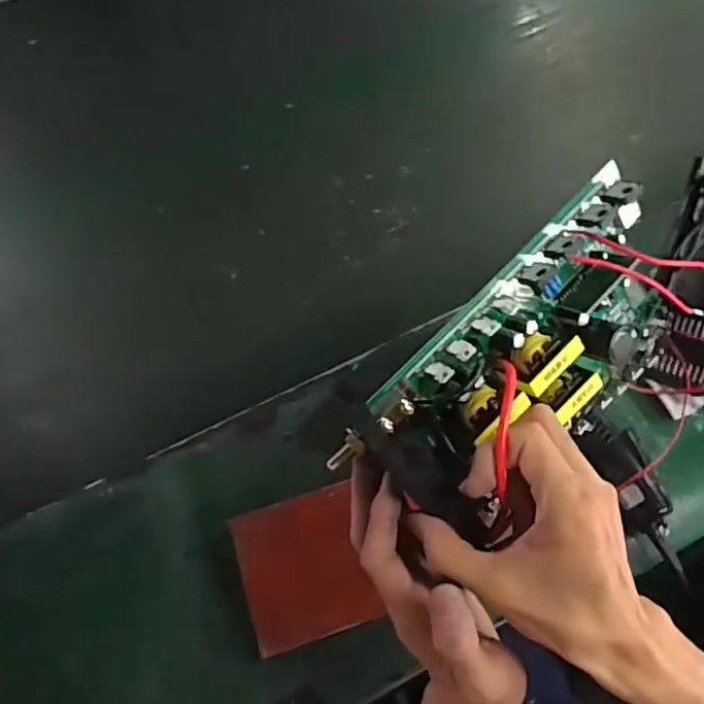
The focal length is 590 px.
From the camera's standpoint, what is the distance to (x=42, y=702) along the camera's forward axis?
1.524 feet

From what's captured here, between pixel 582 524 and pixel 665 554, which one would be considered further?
pixel 665 554

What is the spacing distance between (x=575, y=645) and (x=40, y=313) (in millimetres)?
1319

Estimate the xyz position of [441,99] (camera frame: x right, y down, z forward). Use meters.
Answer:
(0.245, -0.653, 1.627)

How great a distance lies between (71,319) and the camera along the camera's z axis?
1248mm

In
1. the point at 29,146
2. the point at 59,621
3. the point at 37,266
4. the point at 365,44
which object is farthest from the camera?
the point at 365,44

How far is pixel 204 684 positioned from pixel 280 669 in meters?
0.061

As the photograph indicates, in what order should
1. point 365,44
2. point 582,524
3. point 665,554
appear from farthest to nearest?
point 365,44 > point 665,554 > point 582,524

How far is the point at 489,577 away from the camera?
0.271 m

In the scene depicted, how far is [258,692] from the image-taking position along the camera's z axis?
1.508 ft

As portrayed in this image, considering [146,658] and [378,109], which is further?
[378,109]

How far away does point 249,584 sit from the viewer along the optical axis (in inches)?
18.56

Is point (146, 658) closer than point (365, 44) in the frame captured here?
Yes

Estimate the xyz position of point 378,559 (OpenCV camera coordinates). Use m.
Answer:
(0.014, 0.109, 0.296)

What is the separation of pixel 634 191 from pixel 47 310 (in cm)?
122.8

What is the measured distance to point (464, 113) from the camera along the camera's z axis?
1.636 m

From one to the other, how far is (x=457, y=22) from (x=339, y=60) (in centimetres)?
35.5

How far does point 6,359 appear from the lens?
4.323ft

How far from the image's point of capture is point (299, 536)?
19.45 inches

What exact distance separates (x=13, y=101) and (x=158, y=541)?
34.67 inches

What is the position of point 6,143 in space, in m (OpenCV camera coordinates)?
(-0.587, -0.347, 1.139)

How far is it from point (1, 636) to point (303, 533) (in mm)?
257

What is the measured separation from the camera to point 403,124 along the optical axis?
1.537m
